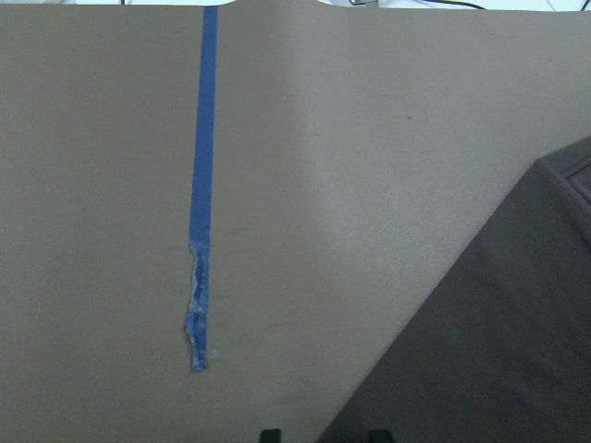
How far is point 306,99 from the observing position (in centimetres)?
26.3

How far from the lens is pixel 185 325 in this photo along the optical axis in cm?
18.2

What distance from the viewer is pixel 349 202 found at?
223mm

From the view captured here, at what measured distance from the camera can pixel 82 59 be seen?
27.0 centimetres

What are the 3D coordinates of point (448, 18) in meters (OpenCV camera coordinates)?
(0.114, -0.154, 0.321)

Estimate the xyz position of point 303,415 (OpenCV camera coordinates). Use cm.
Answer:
(0.3, 7.4, 16.6)

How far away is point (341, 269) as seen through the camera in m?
0.201

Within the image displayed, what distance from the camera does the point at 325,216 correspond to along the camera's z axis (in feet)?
0.712

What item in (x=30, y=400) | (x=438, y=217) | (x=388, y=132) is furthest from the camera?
(x=388, y=132)

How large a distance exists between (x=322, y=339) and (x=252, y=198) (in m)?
0.080

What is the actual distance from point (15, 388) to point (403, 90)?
0.835 ft

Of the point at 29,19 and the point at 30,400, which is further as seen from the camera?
the point at 29,19

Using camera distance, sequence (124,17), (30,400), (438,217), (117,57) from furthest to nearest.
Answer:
(124,17) → (117,57) → (438,217) → (30,400)

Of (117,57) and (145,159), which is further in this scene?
(117,57)

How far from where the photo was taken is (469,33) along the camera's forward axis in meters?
0.312

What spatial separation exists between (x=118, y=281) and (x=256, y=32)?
19.5cm

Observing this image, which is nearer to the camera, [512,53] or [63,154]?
[63,154]

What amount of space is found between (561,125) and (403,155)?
0.108m

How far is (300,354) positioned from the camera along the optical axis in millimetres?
179

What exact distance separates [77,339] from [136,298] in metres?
0.027

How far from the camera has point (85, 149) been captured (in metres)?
0.231

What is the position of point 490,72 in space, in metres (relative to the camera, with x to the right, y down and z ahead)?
(0.131, -0.102, 0.289)

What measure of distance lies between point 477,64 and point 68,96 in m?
0.263
